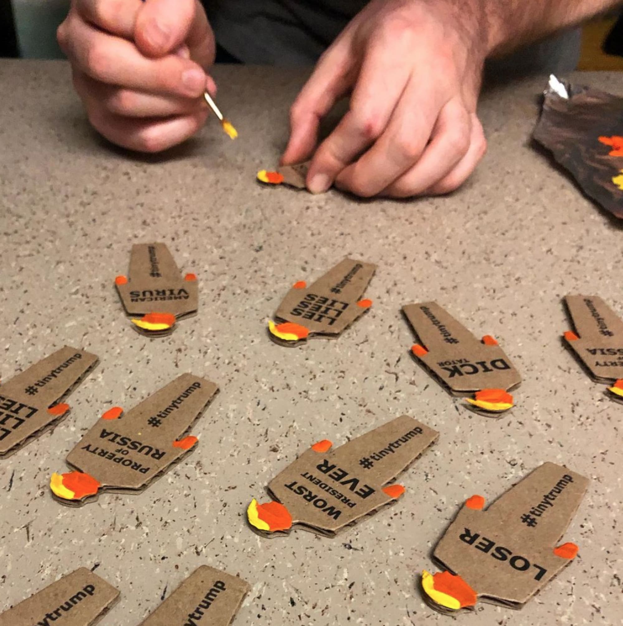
**How far is the paintbrush at 220,117 from where the picture was taken? In meters, please.**
0.643 metres

